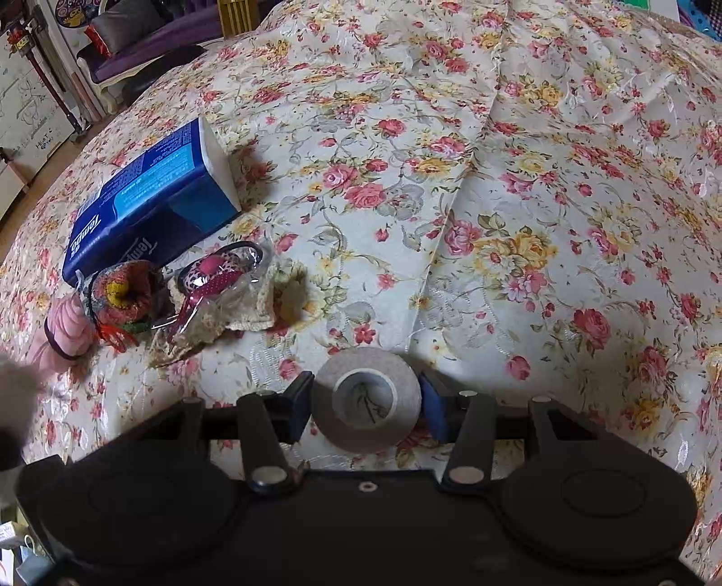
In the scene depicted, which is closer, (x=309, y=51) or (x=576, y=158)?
(x=576, y=158)

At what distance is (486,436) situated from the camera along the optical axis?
0.233 feet

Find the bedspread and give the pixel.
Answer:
[496,180]

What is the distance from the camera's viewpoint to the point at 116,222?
18.4 centimetres

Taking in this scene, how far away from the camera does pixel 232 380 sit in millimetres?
176

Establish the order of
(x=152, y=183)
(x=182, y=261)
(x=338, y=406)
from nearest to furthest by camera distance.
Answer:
(x=338, y=406) → (x=152, y=183) → (x=182, y=261)

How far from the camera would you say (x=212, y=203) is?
0.697 feet

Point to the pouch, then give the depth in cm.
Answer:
(121,293), 16.5 cm

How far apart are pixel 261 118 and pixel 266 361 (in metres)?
0.25

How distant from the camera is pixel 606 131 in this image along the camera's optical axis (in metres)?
0.27

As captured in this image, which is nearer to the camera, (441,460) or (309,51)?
(441,460)

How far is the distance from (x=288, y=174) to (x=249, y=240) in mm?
65

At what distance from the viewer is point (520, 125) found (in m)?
0.26

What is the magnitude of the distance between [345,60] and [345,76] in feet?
0.17

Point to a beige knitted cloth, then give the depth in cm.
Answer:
(266, 307), 17.3 cm

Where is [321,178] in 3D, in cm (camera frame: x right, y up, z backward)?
(-3.5, 8.7, -23.5)

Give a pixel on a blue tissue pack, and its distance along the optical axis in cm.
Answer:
[149, 203], 18.6 cm

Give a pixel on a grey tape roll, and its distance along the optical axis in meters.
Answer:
(325,405), 0.125 meters

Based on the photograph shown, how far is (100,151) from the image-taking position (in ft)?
1.23

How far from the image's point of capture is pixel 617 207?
0.20 metres

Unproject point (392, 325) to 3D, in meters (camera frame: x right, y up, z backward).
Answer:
(0.011, -0.015, -0.174)

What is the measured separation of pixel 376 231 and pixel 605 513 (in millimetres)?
186
